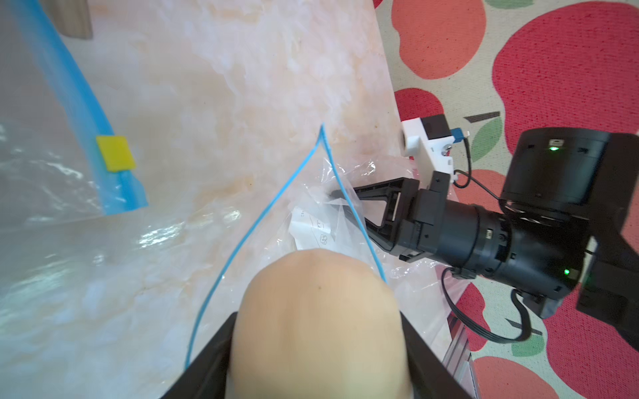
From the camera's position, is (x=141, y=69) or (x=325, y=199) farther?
(x=325, y=199)

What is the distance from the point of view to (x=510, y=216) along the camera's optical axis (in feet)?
0.61

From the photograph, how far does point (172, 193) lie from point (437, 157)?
0.785 feet

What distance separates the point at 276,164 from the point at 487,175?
0.35m

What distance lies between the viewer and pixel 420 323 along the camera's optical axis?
1.155 ft

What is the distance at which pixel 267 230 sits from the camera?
0.658ft

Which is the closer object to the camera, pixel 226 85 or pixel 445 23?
pixel 226 85

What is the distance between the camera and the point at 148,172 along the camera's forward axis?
0.489 ft

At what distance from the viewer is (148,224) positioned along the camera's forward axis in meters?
0.15

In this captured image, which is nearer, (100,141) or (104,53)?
(100,141)

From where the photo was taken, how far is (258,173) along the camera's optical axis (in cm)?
20.0

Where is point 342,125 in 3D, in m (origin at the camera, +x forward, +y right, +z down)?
(0.280, 0.034, -0.083)

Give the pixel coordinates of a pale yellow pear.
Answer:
[318, 325]

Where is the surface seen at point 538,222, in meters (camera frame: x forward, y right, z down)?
(0.177, 0.178, 0.020)

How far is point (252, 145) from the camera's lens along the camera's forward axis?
0.654 ft

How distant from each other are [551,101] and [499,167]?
96 mm

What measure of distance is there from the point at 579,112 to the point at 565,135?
0.632ft

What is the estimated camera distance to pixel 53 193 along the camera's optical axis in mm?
121
